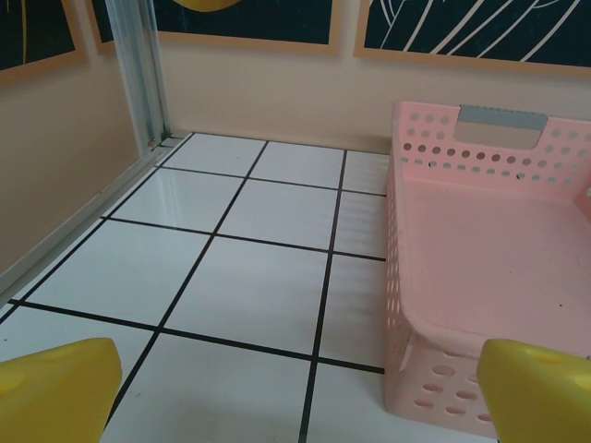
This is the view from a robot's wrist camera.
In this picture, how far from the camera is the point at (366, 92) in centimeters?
45.1 centimetres

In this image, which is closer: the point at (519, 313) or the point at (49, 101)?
the point at (519, 313)

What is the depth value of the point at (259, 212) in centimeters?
34.0 centimetres

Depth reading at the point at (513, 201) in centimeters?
36.3 centimetres

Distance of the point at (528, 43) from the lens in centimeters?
39.2 centimetres

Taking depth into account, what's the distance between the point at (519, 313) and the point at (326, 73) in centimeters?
33.7 centimetres

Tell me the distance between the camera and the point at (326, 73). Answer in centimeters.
44.7 centimetres

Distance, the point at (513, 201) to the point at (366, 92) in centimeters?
21.1 centimetres

